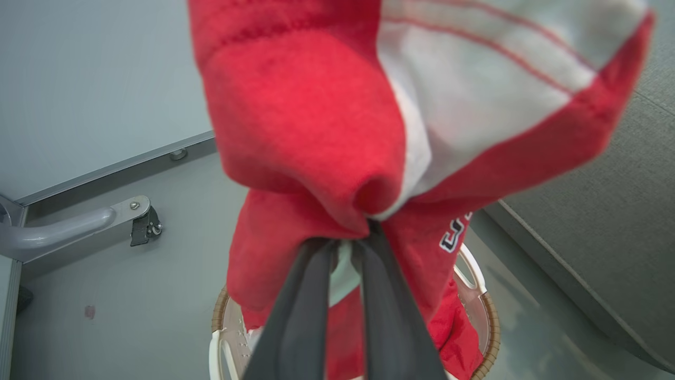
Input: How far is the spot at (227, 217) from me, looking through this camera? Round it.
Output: Roughly 20 in
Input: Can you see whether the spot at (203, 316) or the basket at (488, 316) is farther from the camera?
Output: The spot at (203, 316)
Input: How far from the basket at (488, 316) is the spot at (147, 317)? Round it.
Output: Roughly 20 in
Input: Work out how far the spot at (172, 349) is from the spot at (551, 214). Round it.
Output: Roughly 23 in
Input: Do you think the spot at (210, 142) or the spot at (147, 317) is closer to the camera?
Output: The spot at (147, 317)
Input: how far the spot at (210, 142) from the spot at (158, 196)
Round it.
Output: Roughly 7 in
